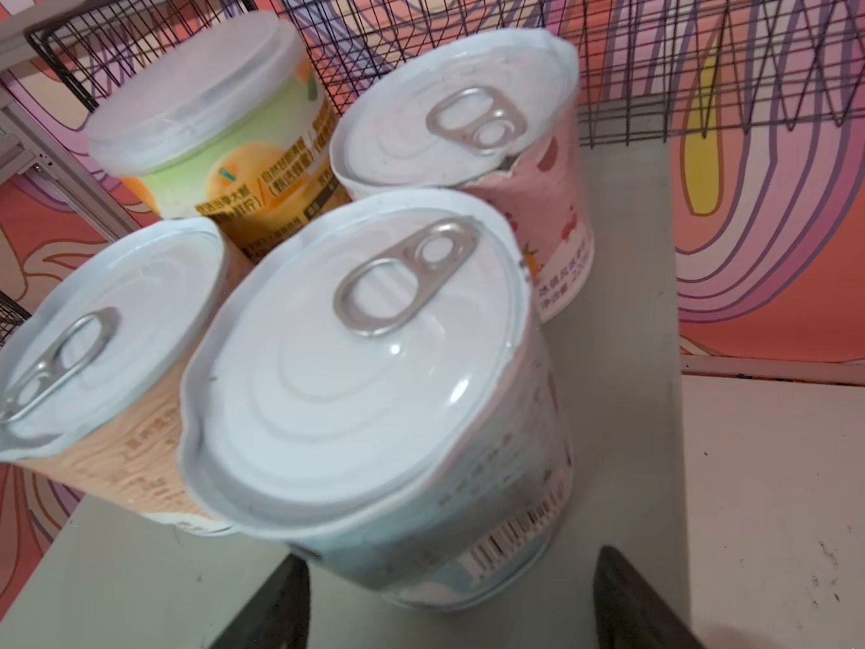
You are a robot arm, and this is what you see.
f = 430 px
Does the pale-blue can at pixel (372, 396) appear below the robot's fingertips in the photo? No.
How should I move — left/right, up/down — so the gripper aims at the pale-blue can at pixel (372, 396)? Shift 1.1 cm to the left and 4.4 cm up.
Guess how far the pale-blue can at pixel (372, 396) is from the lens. Around 7.4 cm.
